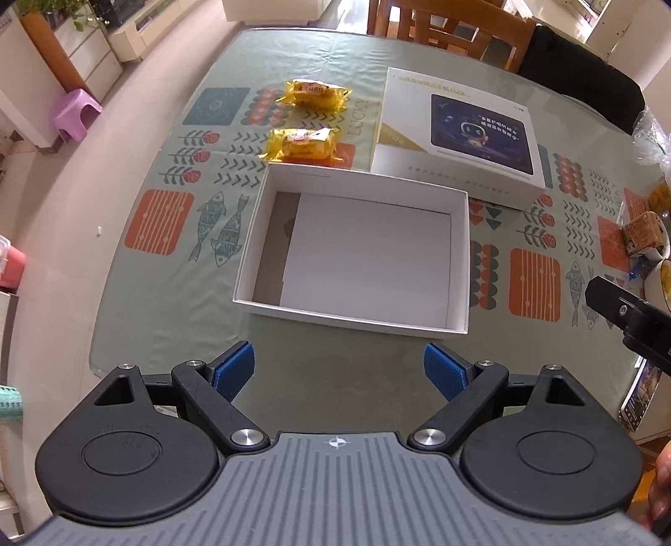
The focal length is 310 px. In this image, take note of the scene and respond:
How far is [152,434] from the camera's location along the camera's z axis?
0.054m

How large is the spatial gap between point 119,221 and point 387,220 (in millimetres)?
1417

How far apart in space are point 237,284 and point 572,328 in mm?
471

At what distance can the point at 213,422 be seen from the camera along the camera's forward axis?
65mm

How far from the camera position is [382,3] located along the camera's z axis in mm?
567

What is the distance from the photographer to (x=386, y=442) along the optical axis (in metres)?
0.060

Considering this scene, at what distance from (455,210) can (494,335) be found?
0.172 metres

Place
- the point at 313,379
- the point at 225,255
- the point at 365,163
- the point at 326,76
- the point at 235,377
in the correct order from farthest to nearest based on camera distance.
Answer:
the point at 326,76 → the point at 365,163 → the point at 225,255 → the point at 313,379 → the point at 235,377

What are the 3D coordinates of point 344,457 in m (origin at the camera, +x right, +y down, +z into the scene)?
(0.001, 0.038, 0.055)

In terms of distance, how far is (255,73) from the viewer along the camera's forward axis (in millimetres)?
499

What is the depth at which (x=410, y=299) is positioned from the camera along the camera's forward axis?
374mm

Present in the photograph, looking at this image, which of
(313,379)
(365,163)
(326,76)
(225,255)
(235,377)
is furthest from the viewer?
(326,76)

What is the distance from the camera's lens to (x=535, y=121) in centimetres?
49.2

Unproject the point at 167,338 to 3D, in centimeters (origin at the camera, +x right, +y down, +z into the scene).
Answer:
(-22.4, 8.9, 35.8)

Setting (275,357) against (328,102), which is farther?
(328,102)

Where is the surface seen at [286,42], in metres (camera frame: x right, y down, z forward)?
(-0.114, -0.489, 0.534)

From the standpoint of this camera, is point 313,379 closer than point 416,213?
Yes

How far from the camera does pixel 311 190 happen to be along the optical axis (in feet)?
1.320

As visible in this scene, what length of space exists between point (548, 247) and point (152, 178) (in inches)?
25.31

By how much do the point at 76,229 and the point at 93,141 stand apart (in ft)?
2.077

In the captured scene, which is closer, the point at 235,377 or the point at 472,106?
the point at 235,377

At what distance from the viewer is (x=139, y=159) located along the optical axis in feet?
4.376

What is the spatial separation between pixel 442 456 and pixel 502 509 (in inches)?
0.74
